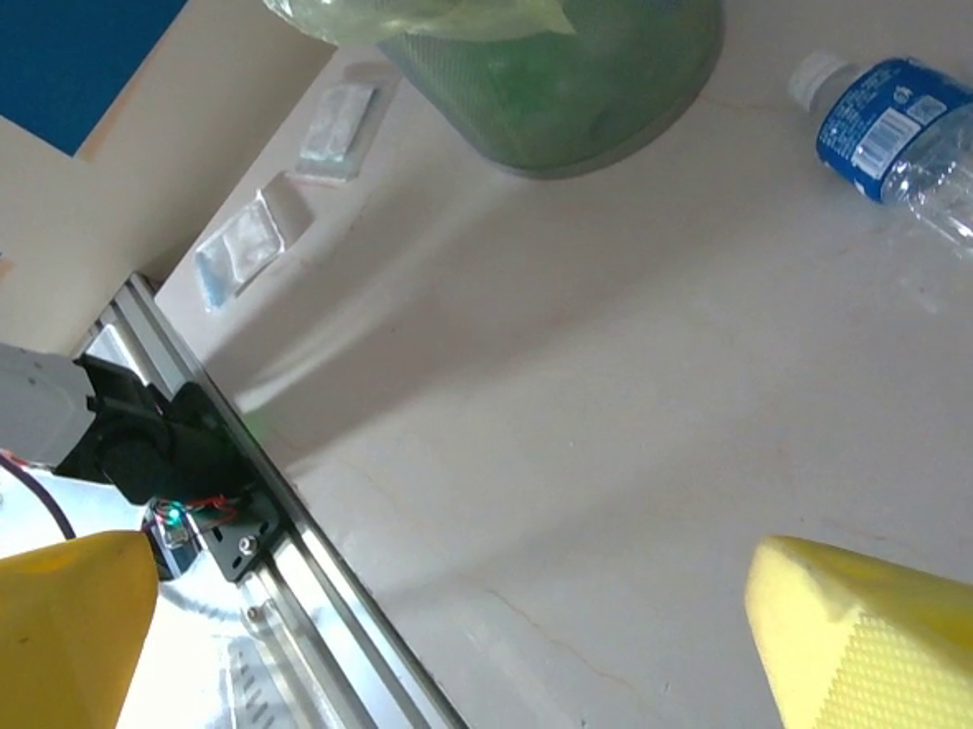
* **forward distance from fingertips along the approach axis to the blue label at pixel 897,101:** 26.6 centimetres
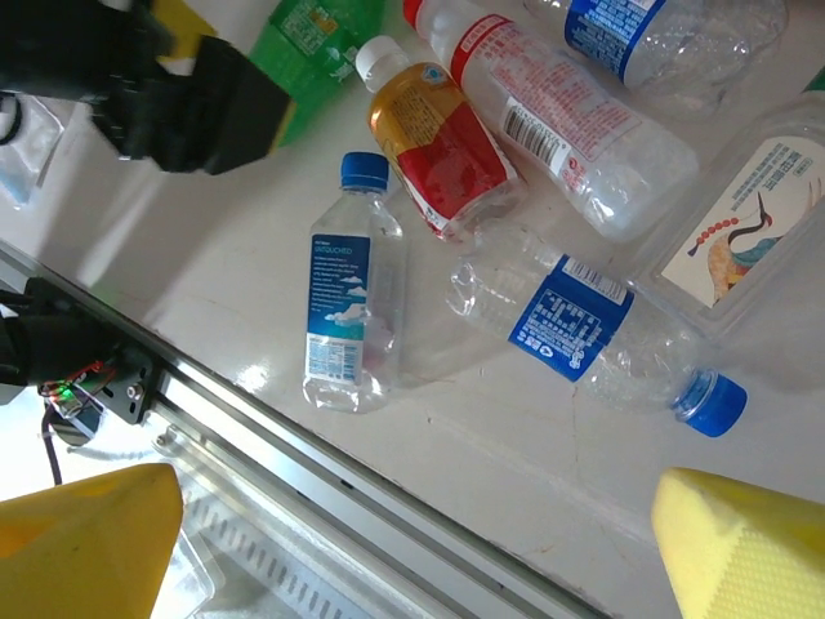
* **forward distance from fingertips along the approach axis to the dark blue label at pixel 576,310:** 15.2 centimetres
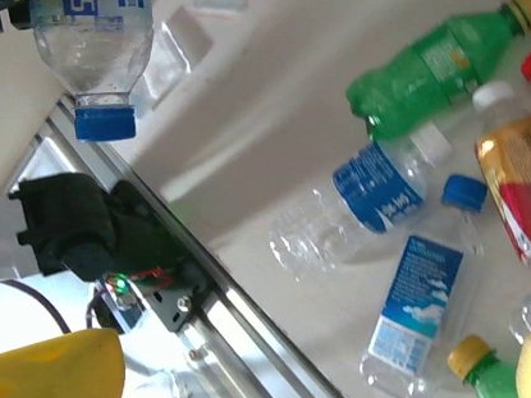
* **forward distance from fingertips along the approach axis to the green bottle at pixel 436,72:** 30.7 centimetres
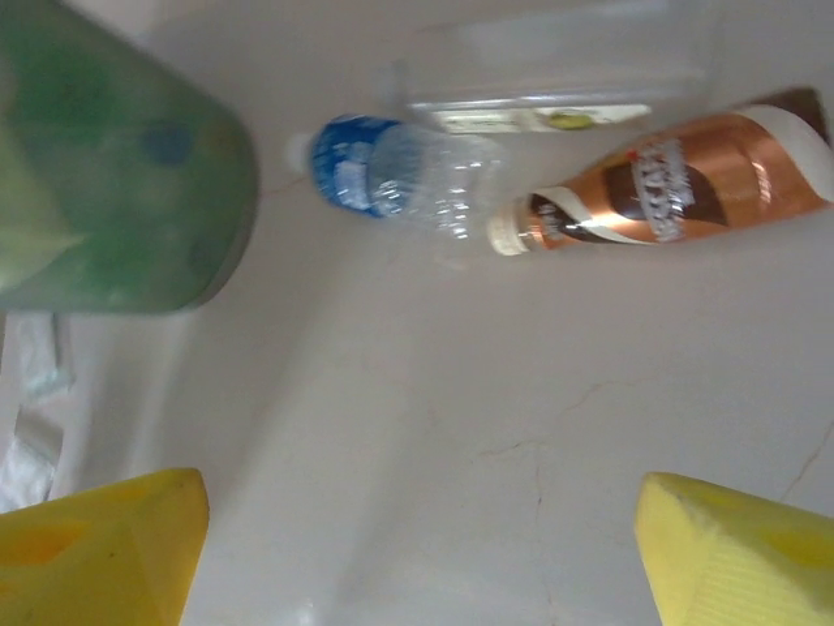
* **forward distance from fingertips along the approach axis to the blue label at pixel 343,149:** 26.4 centimetres
